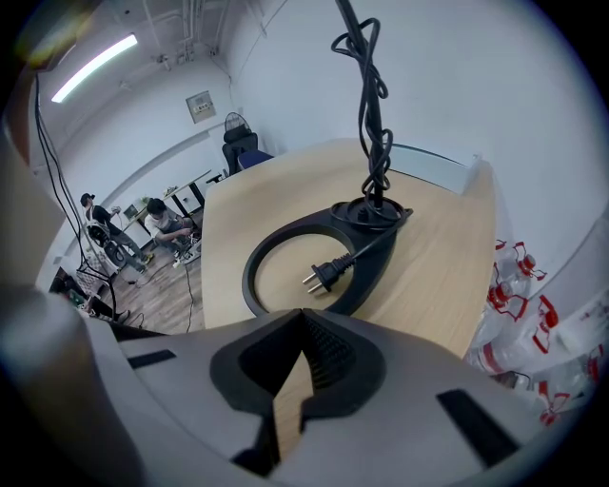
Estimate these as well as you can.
Depth comparison of the plug @ (324, 275) and the point at (263, 133): the farther is the point at (263, 133).
From where the picture was taken, the point at (379, 224) is about 15.4 centimeters away.
The front-to-back separation from the point at (343, 276) back to the point at (247, 189) is 30.0 centimeters.
The point at (247, 189) and the plug @ (324, 275) are 42.9 centimeters apart.
In this image, the depth of the point at (220, 170) is roughly 256.9 centimeters.
The depth of the point at (182, 194) minus the depth of the point at (342, 309) comes out to 224.5 centimeters.
